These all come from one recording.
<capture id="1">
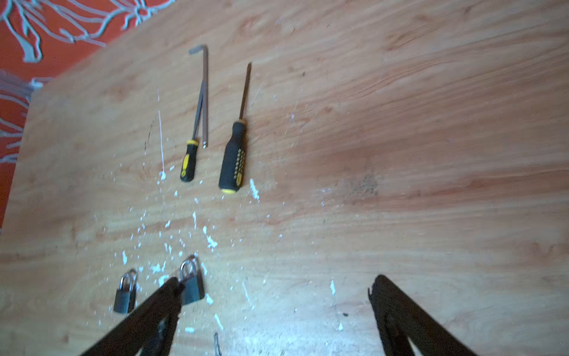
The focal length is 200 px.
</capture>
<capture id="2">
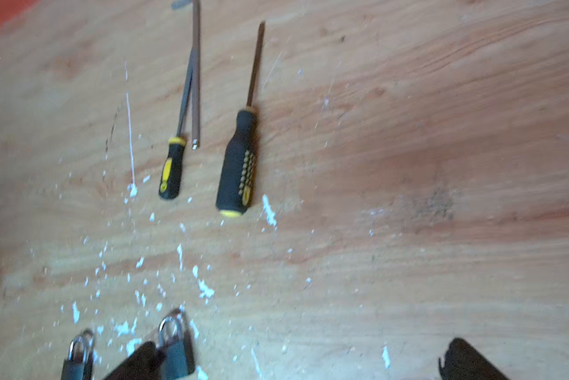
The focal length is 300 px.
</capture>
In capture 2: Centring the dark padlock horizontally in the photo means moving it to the right.
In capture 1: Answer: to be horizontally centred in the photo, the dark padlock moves right.
